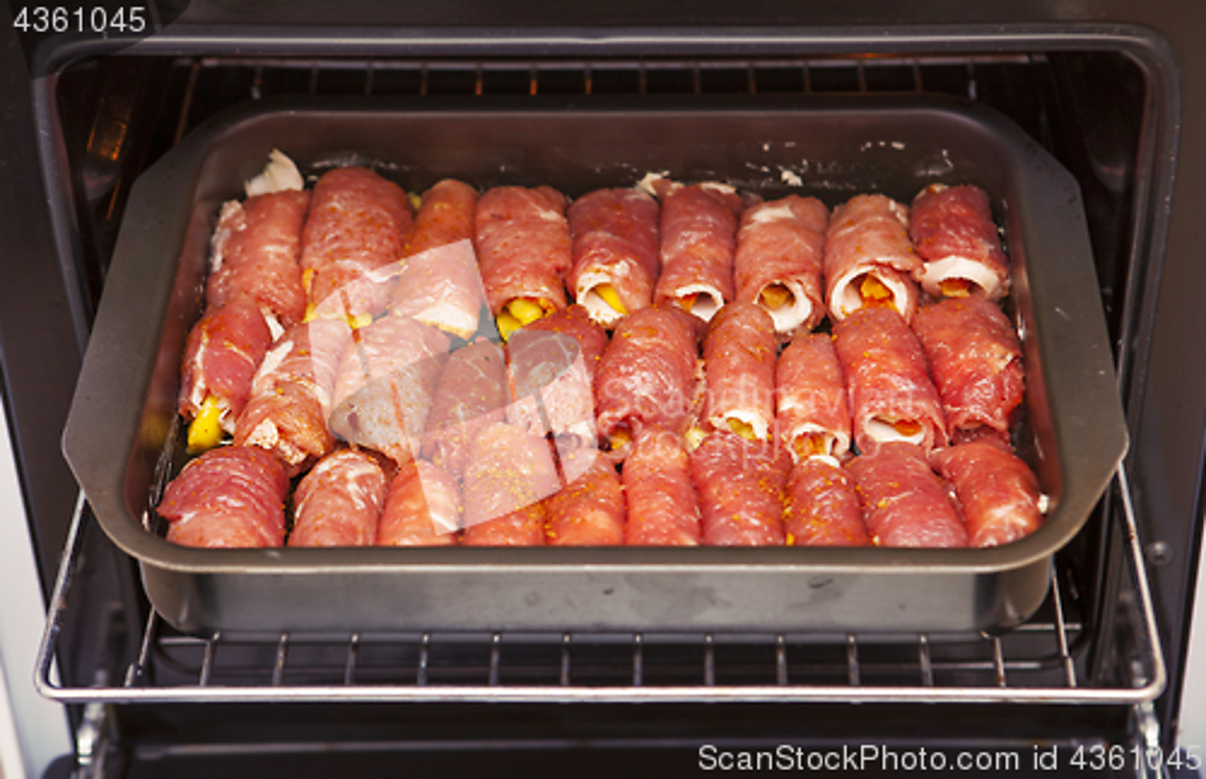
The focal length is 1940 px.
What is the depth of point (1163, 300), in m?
0.697
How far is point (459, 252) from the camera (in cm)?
81.5
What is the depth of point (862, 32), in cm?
66.2
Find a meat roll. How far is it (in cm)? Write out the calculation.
Position in the image: (264, 247)
Edge pixels: (273, 336), (276, 153)
Size in pixels = sqrt((276 - 273)^2 + (336 - 153)^2) = 183 px
True size: about 7.6 cm
Distance = focal length * true size / size in pixels = 1940 * 7.6 / 183 = 80.6 cm
